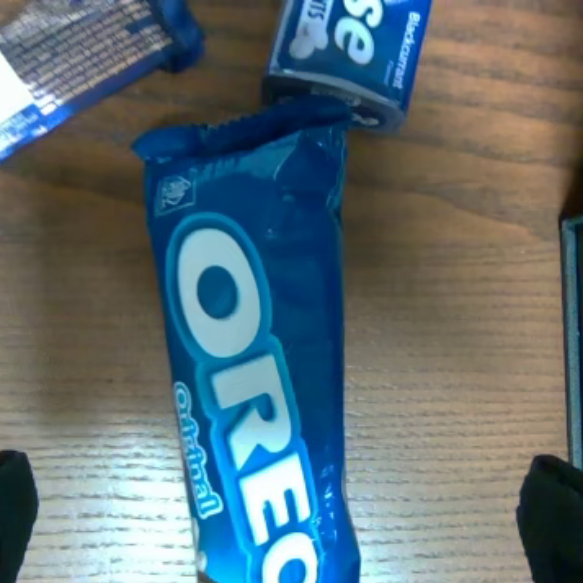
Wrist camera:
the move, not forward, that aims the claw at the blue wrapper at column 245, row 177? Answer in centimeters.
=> 1 cm to the left; 4 cm up
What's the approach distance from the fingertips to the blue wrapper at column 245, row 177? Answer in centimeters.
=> 5 cm
